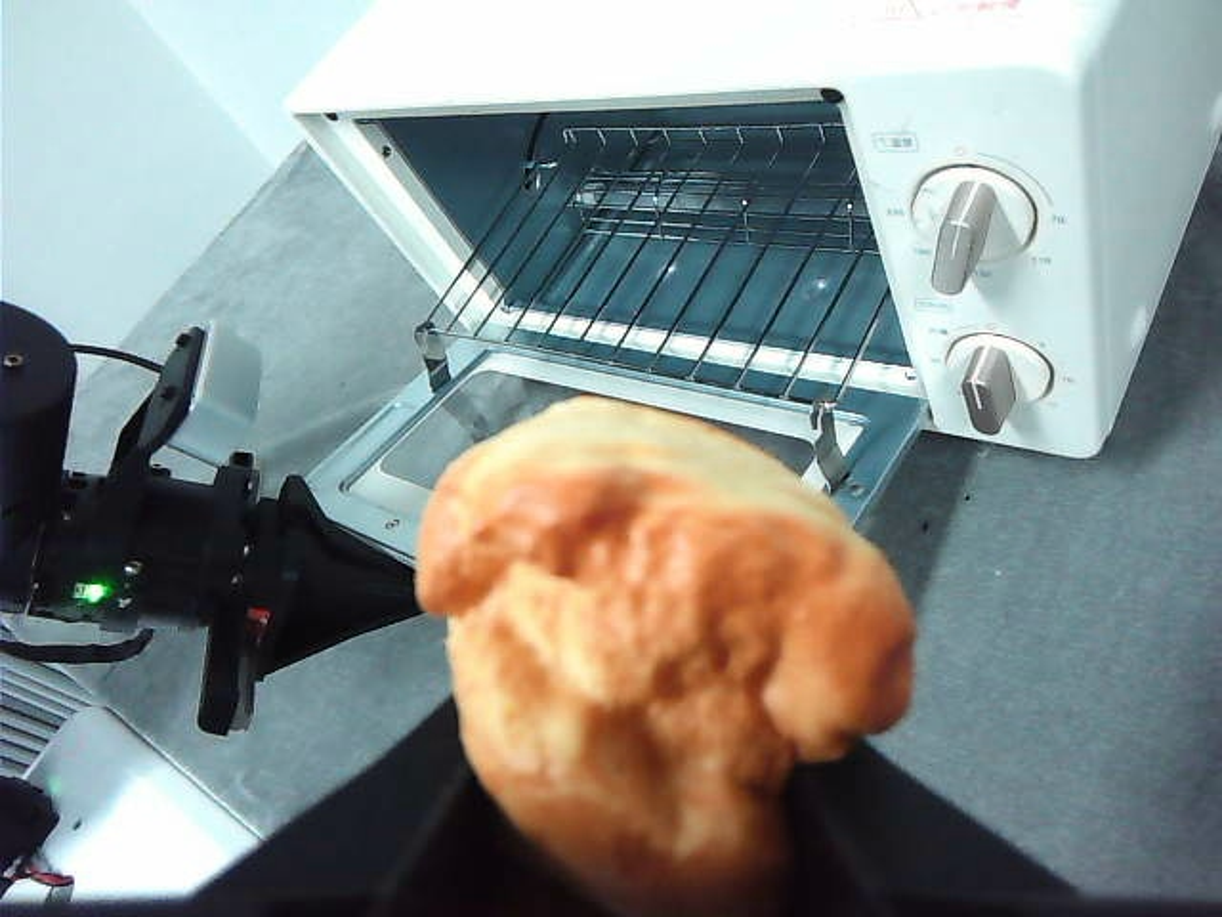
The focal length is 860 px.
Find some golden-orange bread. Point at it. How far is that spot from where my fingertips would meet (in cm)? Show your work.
Where the fingertips would meet: at (633, 662), depth ≈ 12.3 cm
Golden-orange bread: at (676, 625), depth ≈ 7.7 cm
Forward = object depth − fingertip depth = 7.7 − 12.3 = -4.6 cm
Right of the fingertips ≈ 0.4 cm
Down from the fingertips ≈ -1.4 cm
Distance = √(forward² + right² + down²) = √((-4.6)² + 0.4² + (-1.4)²) = 4.8 cm
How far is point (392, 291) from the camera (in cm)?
67.4
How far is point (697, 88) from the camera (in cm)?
27.4
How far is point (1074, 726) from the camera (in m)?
0.308
